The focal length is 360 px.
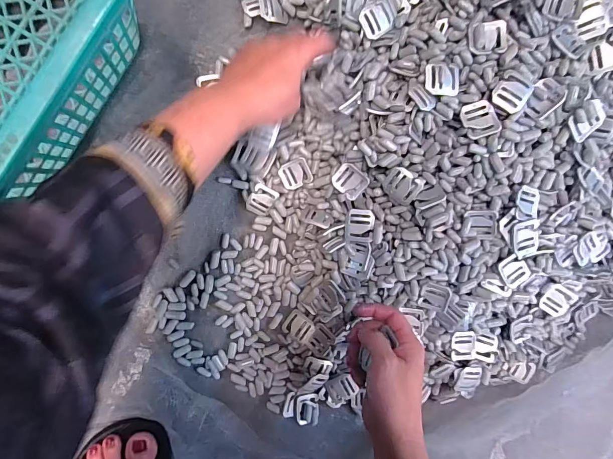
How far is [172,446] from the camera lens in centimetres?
39.0

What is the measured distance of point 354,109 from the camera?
1.205 feet

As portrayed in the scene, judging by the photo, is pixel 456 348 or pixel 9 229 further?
pixel 456 348

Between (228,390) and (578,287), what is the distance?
422mm

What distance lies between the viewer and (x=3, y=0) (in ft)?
1.216

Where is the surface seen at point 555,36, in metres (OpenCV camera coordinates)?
(0.234, -0.182, 0.341)

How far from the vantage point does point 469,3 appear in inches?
13.47

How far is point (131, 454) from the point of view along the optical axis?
1.267 feet

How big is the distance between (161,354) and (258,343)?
4.23 inches

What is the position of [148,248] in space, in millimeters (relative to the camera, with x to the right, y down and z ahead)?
(-100, 12, 228)

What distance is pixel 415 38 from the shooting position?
35.8cm

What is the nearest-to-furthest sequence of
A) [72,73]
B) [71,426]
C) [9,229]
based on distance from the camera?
[71,426]
[9,229]
[72,73]

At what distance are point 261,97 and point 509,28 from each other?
0.247 metres

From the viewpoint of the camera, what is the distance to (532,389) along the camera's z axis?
1.561 feet

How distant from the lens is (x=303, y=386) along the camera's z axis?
0.436 m

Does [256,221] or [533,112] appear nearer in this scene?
[533,112]

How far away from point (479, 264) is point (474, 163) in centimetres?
10.5

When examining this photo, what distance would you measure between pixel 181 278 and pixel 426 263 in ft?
0.886

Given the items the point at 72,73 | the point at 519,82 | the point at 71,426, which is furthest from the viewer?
the point at 519,82

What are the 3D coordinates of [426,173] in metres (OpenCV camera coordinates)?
(0.122, -0.057, 0.367)

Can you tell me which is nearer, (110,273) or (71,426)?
(71,426)

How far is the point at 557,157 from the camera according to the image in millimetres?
369

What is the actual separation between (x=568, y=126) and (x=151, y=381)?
19.00 inches
